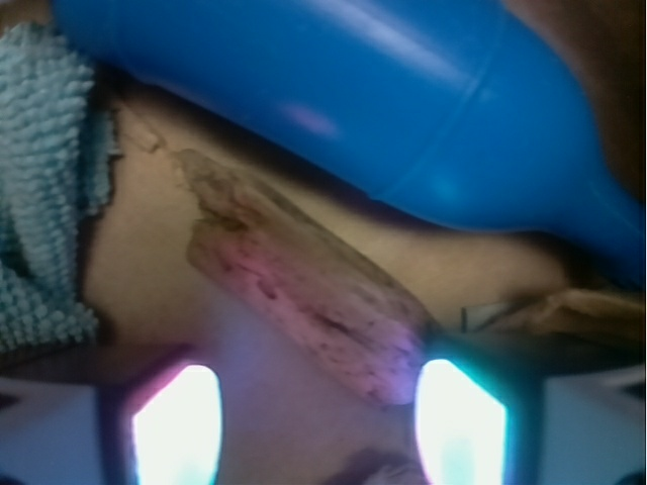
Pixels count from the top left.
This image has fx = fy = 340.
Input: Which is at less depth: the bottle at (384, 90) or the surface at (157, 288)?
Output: The bottle at (384, 90).
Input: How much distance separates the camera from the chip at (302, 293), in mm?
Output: Around 59 mm.
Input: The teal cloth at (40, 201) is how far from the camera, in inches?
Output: Around 2 in.
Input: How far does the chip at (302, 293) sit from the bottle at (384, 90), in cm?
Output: Around 4 cm.
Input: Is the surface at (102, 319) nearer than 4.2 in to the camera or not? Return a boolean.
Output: True
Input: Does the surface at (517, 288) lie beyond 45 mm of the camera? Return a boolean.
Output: True
